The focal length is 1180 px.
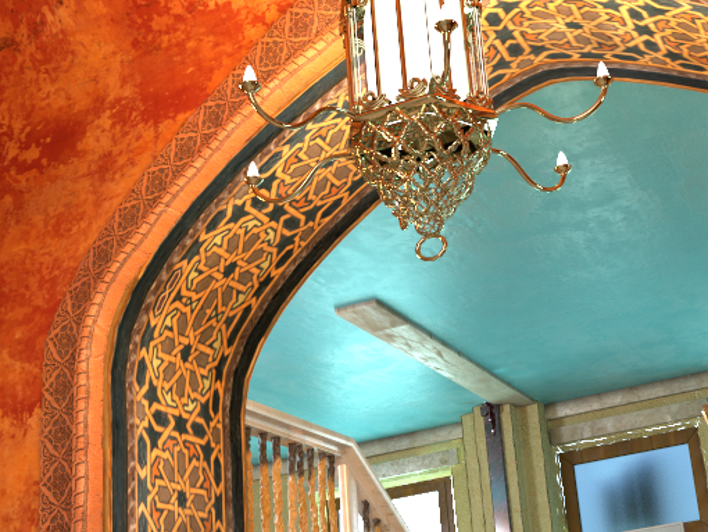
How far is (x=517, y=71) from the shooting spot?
584cm

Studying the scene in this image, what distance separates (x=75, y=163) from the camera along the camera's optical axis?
5.68 meters

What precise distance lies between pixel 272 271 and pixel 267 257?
0.38 feet

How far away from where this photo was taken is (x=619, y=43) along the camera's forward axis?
5420 millimetres

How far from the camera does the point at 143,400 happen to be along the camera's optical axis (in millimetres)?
5470

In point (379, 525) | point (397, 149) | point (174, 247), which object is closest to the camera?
point (397, 149)

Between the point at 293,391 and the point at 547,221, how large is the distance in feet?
13.1

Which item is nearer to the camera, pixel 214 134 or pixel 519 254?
pixel 214 134

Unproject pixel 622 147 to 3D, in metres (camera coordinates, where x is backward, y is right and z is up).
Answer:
(-6.86, 1.58, 0.70)

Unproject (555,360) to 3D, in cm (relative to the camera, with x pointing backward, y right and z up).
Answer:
(-1088, 191, -88)

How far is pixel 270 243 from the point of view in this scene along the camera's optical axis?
5.93m

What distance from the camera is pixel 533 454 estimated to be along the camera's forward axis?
12.0 metres

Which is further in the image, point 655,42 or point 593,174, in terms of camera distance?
point 593,174

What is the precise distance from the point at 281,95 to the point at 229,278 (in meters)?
1.05

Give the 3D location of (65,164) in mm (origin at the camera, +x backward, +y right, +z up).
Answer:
(-5709, -1305, 462)

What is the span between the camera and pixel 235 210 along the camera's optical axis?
5.61 m

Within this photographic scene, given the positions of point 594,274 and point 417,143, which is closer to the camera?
point 417,143

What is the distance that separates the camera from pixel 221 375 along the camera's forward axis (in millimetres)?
6055

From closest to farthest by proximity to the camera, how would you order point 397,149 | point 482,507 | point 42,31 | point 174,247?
point 397,149 < point 174,247 < point 42,31 < point 482,507

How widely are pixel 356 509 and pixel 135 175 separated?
2.80 meters

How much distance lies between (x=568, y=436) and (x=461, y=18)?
8.98 metres

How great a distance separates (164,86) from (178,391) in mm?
1409

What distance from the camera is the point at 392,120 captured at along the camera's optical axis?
3678mm
